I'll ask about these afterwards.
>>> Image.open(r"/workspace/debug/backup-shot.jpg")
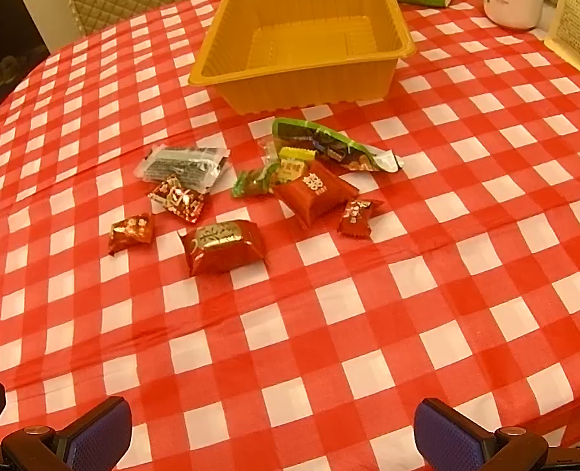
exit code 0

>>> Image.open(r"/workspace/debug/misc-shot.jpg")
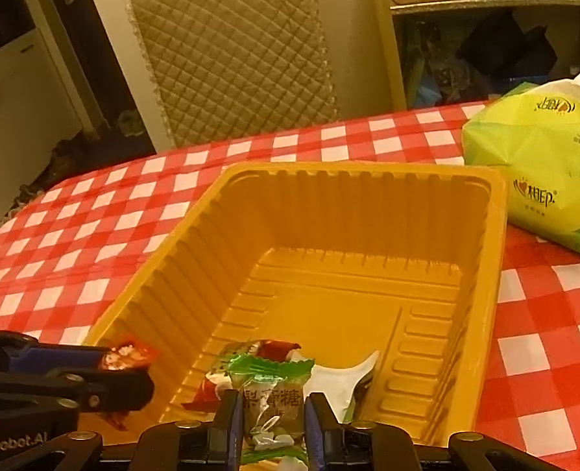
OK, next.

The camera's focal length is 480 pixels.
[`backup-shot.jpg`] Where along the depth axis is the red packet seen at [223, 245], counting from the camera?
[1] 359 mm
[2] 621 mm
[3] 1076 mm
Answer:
[1] 359 mm
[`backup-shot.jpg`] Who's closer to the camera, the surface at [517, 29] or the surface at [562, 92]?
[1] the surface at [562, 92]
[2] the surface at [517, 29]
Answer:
[1] the surface at [562, 92]
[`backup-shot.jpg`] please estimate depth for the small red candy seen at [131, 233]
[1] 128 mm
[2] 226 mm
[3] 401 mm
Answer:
[3] 401 mm
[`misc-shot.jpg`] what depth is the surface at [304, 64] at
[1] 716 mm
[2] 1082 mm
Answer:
[2] 1082 mm
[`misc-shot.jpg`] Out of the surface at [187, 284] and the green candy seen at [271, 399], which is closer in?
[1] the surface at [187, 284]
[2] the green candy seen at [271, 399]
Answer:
[2] the green candy seen at [271, 399]
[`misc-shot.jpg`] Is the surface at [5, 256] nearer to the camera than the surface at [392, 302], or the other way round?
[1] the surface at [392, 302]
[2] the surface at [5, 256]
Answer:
[1] the surface at [392, 302]
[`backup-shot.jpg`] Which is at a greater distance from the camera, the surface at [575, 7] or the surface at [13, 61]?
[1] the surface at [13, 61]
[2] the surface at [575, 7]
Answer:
[1] the surface at [13, 61]
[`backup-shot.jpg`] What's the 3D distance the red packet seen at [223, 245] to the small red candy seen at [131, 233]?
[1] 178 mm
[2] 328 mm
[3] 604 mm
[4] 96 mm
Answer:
[4] 96 mm
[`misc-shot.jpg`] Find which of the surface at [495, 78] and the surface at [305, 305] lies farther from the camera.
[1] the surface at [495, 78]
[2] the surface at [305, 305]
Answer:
[1] the surface at [495, 78]
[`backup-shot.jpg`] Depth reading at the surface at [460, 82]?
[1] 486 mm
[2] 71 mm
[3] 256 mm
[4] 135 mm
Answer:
[1] 486 mm
